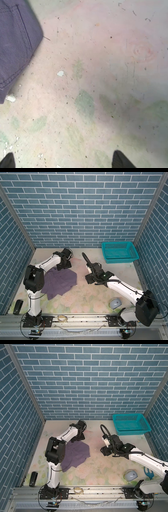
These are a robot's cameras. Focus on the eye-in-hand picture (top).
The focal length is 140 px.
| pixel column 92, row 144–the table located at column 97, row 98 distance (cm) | 7 |
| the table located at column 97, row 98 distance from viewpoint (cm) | 24 |
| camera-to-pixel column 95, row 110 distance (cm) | 24 |
